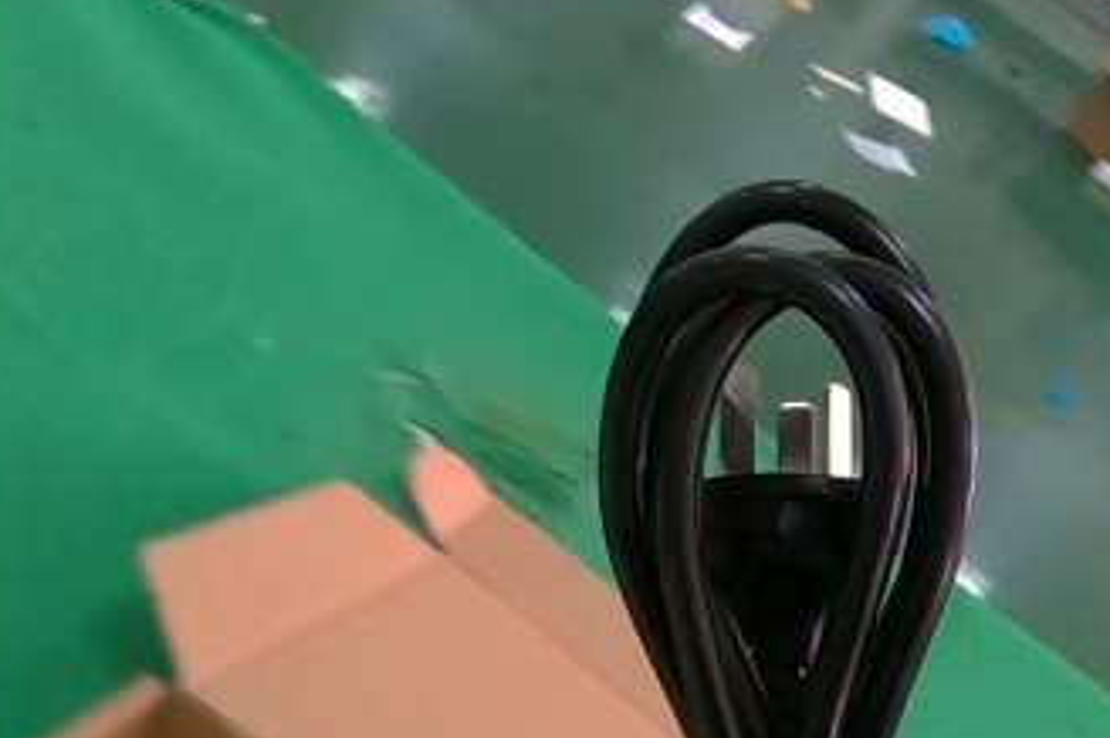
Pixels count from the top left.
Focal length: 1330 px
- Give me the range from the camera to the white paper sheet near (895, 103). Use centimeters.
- 388.1 centimetres
